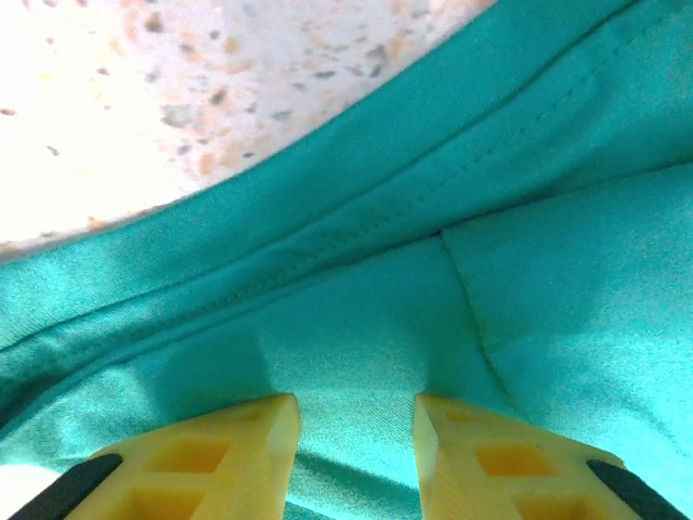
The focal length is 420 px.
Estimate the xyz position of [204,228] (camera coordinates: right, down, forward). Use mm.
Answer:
(-24, -5, 72)

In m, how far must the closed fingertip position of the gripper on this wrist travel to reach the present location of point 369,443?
0.008

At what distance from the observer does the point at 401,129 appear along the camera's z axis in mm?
68

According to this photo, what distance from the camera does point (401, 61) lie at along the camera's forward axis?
64 millimetres

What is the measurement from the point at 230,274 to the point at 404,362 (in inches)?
1.52

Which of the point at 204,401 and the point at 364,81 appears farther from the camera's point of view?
the point at 204,401

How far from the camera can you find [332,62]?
0.063 meters

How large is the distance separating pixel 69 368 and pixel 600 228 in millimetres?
105

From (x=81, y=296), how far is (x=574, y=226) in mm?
90

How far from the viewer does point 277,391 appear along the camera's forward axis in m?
0.086

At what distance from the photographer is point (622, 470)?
60 mm

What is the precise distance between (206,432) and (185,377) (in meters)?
0.016

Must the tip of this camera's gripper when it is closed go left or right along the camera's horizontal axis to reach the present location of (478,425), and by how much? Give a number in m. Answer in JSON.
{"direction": "right", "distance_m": 0.022}

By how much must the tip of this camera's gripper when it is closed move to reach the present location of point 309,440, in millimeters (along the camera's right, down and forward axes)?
(-10, 6, 0)

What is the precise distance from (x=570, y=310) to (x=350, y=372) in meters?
0.045

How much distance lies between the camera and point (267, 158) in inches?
2.71

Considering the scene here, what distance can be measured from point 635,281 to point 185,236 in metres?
0.084

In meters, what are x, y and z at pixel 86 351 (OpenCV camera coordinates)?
(-0.051, 0.018, 0.081)

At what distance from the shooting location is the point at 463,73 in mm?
65

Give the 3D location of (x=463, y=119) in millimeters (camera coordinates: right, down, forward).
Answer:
(19, -23, 69)

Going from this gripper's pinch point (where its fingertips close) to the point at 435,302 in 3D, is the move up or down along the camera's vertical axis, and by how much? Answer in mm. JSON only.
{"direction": "up", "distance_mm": 26}

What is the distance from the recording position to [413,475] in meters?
0.100

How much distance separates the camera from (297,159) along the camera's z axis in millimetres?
69

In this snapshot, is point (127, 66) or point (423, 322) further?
point (423, 322)
